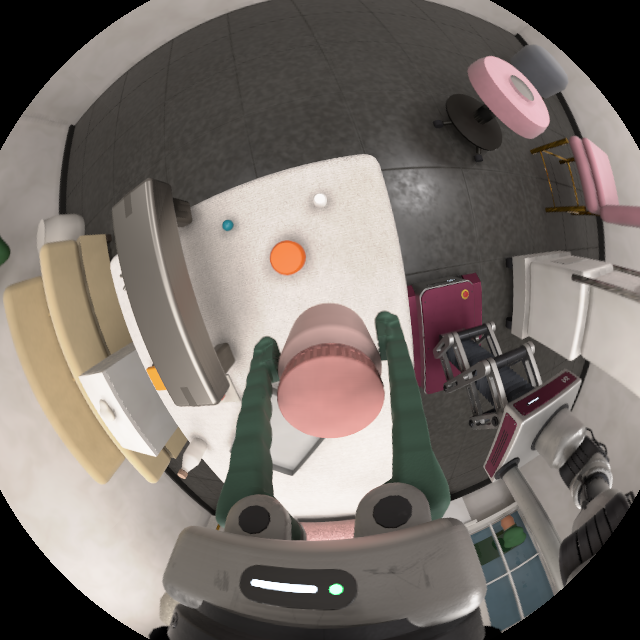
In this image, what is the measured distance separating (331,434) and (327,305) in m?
0.097

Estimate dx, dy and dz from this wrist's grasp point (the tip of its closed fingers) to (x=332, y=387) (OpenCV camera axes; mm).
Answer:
(1, 20, -64)

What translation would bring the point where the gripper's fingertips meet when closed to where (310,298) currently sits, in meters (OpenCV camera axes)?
(-0.026, -0.061, 0.294)

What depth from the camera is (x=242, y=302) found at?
475mm

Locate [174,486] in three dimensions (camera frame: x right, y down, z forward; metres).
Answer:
(-2.031, 2.324, 1.925)

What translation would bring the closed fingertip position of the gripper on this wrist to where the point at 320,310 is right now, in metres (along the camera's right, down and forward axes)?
(-0.005, -0.022, -0.011)

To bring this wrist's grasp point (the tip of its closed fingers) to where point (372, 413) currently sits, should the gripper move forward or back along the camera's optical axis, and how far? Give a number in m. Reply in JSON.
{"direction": "back", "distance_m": 0.059}

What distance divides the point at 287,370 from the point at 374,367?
4.6 cm

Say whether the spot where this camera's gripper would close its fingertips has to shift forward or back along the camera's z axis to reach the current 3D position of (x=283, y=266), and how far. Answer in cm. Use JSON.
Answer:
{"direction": "forward", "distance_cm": 23.7}

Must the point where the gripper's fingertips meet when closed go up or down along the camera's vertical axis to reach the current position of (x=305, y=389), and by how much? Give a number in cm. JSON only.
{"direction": "down", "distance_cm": 2.1}

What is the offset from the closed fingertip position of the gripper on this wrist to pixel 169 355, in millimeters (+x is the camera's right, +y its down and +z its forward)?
(-264, 46, 138)

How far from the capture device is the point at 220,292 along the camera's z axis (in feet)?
1.539

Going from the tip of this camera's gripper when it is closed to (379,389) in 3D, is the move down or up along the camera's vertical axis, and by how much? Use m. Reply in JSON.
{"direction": "down", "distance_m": 0.022}

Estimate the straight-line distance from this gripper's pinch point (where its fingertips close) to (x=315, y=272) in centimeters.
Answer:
30.0

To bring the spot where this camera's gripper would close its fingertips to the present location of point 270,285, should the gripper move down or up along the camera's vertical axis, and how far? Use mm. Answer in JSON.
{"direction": "up", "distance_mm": 90}

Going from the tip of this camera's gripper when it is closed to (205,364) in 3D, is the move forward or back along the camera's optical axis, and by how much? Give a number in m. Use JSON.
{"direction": "forward", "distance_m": 0.159}

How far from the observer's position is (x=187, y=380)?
0.324 meters

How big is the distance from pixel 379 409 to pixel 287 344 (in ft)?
0.222

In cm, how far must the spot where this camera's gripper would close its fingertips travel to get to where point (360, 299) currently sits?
30.8

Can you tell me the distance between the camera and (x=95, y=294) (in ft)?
3.184
